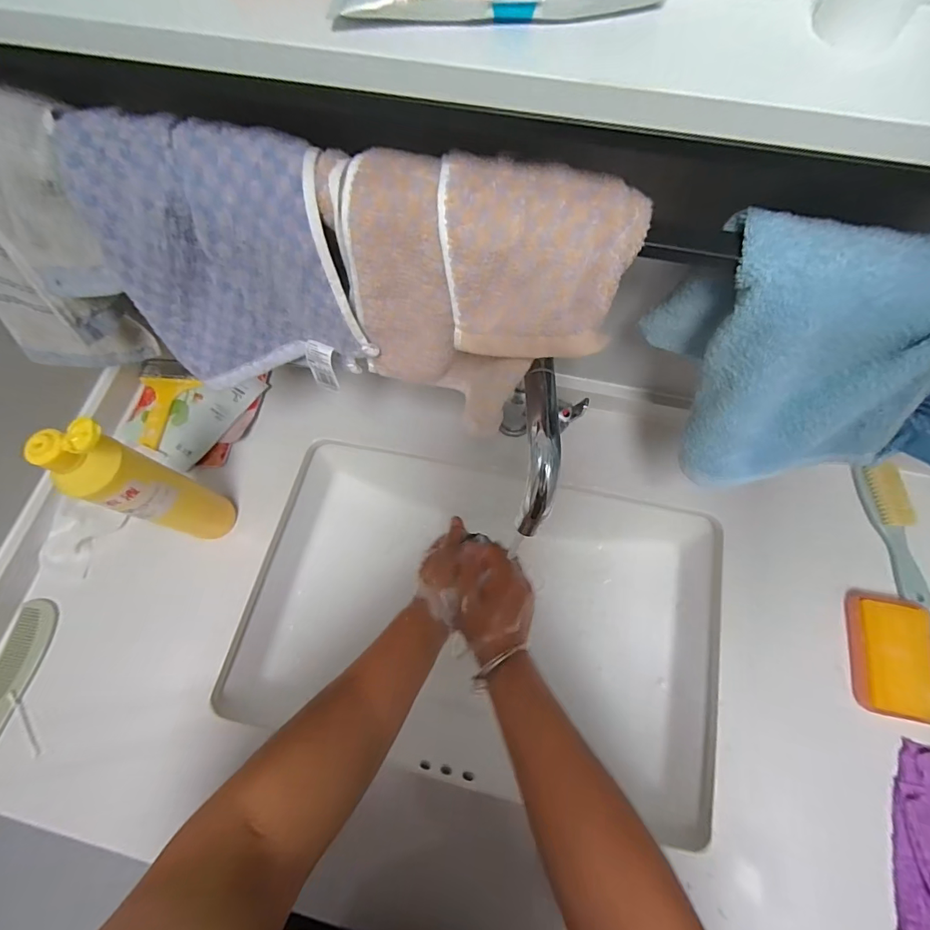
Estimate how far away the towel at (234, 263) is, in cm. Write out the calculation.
Edge pixels: (56, 117), (376, 354)
Physical span ≈ 28.2 cm
Span in pixels = sqrt((376 - 56)^2 + (354 - 117)^2) = 398 px
Focal length ≈ 440 px
Distance = focal length * physical span / span in pixels = 440 * 28.2 / 398 = 31.2 cm
